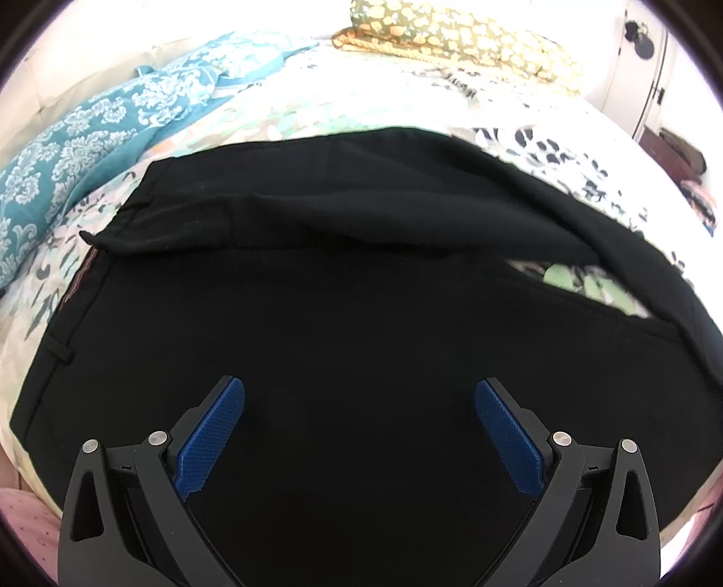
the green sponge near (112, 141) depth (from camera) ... Not in this picture
